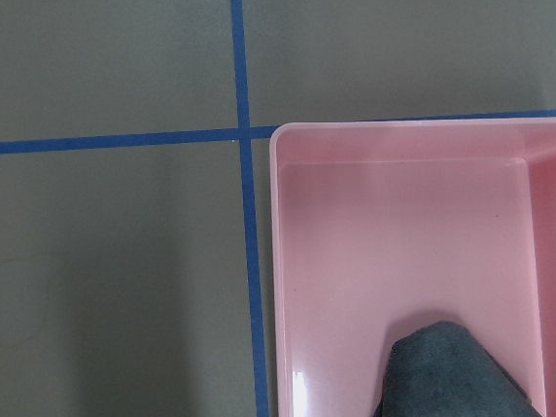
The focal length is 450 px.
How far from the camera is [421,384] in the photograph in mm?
343

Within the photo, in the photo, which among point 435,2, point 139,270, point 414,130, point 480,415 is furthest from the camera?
point 435,2

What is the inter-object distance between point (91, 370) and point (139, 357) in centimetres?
4.0

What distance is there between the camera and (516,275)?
0.393 m

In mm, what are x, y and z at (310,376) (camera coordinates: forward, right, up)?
(377, 27, -140)

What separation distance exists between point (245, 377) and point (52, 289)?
0.175 meters

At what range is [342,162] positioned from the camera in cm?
38.8

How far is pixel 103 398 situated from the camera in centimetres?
36.9

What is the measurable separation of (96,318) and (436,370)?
10.77 inches

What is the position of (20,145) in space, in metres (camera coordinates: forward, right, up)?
(0.375, -0.216, 0.053)

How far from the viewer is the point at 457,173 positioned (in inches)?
15.50

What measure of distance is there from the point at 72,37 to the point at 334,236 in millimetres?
283

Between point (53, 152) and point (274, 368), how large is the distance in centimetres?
25.9

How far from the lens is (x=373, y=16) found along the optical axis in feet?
1.306

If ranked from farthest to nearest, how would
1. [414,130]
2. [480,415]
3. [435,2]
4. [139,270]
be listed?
[435,2] → [139,270] → [480,415] → [414,130]

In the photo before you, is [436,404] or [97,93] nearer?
[436,404]

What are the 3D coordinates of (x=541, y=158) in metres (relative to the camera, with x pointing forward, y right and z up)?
(0.381, 0.224, 0.042)

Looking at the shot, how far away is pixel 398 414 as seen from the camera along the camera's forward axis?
0.343 meters

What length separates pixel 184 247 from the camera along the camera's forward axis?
0.378 m

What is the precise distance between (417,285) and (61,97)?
13.49 inches

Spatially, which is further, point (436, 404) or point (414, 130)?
point (436, 404)

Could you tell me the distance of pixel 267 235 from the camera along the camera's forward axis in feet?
1.255

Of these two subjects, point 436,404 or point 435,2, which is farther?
point 435,2
